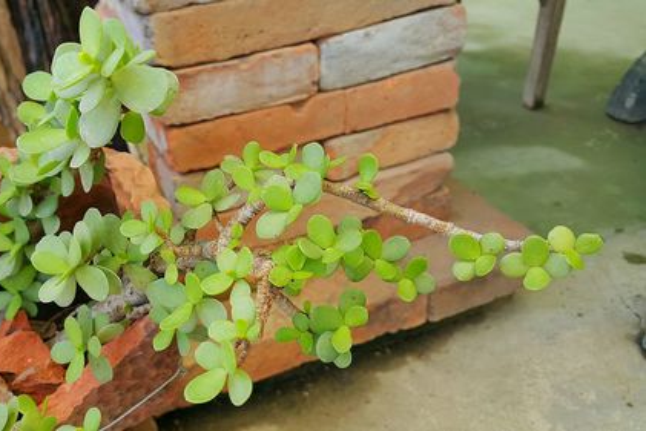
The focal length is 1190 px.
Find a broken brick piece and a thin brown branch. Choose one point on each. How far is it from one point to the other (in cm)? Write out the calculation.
Broken brick piece: pixel (23, 364), depth ≈ 93.4 cm
Thin brown branch: pixel (405, 213), depth ≈ 88.4 cm
Difference in the image plane ≈ 31.6 cm
Depth difference = 93.4 - 88.4 = 5.0 cm
Straight-line distance = √(difference in the image plane² + depth difference²) = √(31.6² + 5.0²) = 32.0 cm
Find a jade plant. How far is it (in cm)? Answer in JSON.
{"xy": [224, 263], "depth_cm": 80.7}
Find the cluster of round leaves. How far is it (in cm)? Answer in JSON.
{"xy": [68, 155], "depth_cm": 83.4}
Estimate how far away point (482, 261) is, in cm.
84.2
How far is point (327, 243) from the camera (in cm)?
83.2
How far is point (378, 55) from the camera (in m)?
1.320
